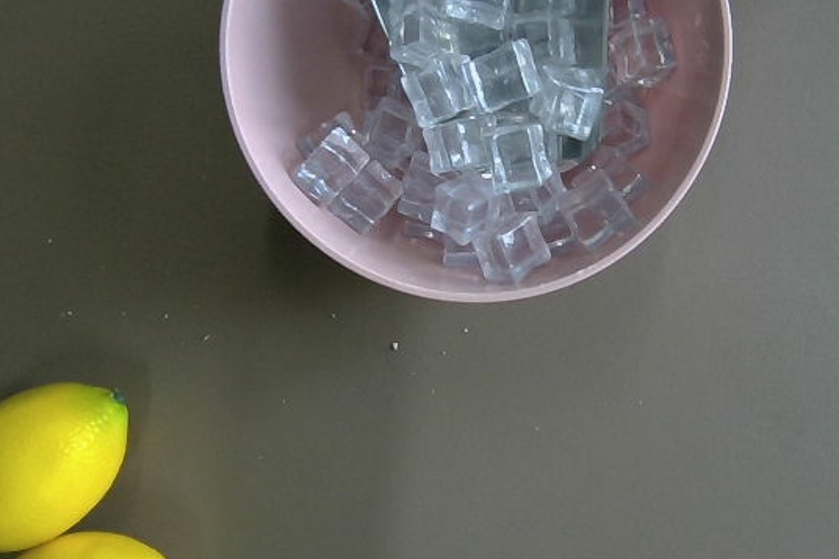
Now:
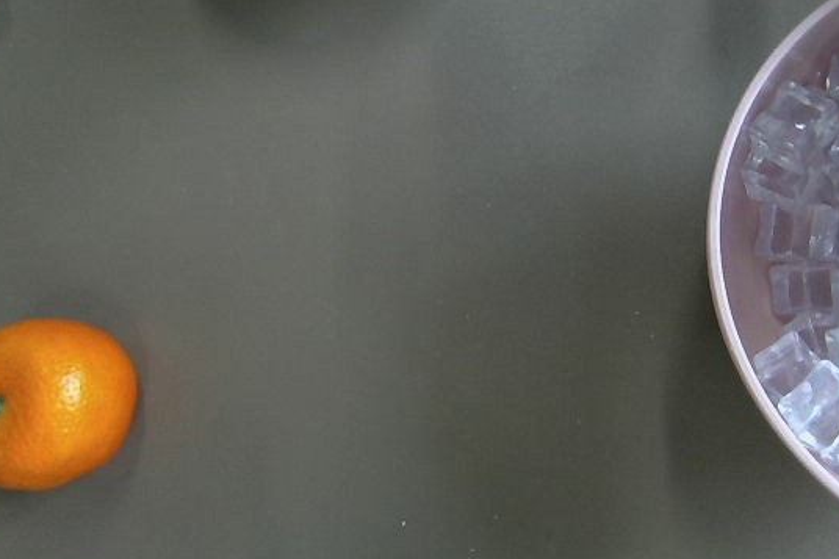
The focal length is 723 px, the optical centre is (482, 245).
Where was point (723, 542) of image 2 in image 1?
[301, 284]
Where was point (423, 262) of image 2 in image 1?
[96, 26]
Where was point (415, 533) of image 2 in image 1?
[58, 248]
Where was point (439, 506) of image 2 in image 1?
[80, 230]
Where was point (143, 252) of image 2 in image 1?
out of view
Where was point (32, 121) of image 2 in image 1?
out of view
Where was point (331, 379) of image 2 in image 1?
[4, 116]
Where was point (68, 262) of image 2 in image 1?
out of view
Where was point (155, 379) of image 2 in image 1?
out of view
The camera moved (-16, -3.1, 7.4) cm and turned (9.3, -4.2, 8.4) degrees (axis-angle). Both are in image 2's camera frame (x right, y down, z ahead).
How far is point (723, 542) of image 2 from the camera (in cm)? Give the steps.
In image 1: (301, 284)
Lens distortion: small
With the camera's turn undone = (301, 284) rotated by (-9.3, 4.2, -8.4) degrees = (369, 425)
Shift in x = 369 - 723 = -354 px
Pixels from centre = 369 - 482 = -113 px
Depth = (focal length * move right - pixels from centre * move ahead) / shift = (723 * (-16) - (-113) * 7.4) / (-354) = (-11568 - (-836.2)) / (-354) = -10731.8 / (-354) = 30.3 cm
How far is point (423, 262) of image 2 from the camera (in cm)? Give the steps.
In image 1: (96, 26)
Lens distortion: small
With the camera's turn undone = (96, 26) rotated by (-9.3, 4.2, -8.4) degrees = (154, 205)
Shift in x = 154 - 423 = -269 px
Pixels from centre = 154 - 482 = -328 px
Depth = (focal length * move right - pixels from centre * move ahead) / shift = (723 * (-16) - (-328) * 7.4) / (-269) = (-11568 - (-2427.2)) / (-269) = -9140.8 / (-269) = 34.0 cm
